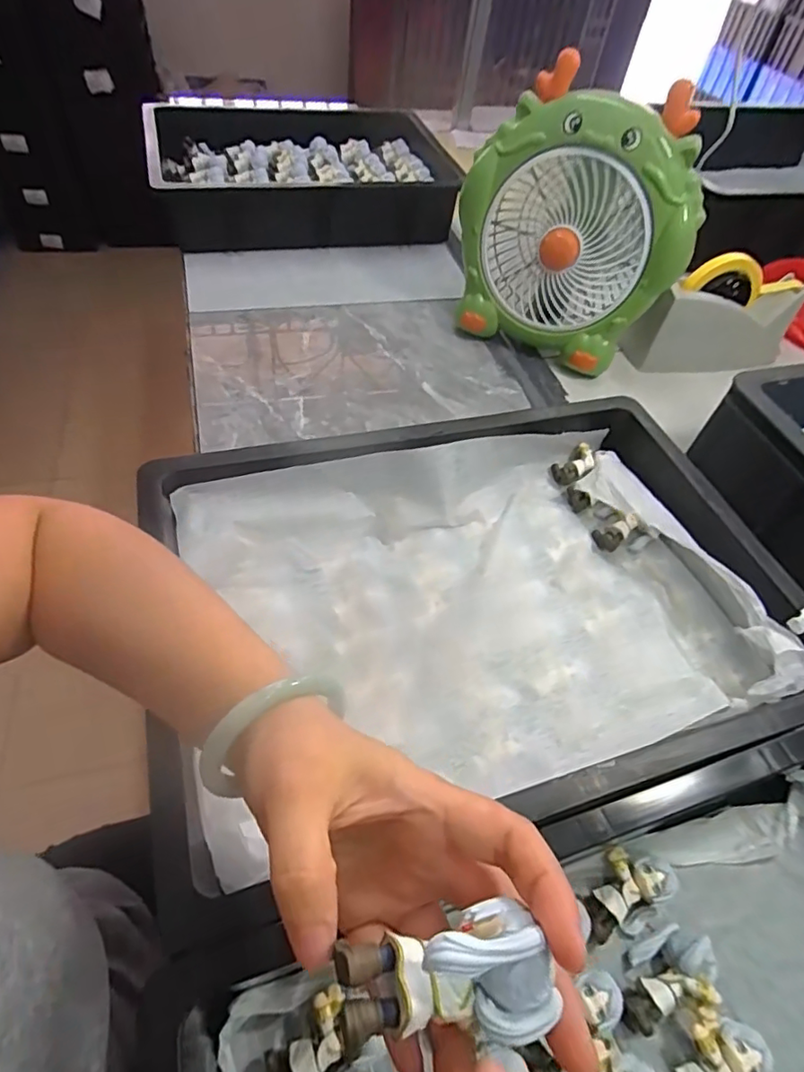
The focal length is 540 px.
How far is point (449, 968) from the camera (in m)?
0.133
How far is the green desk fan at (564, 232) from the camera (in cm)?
63.6
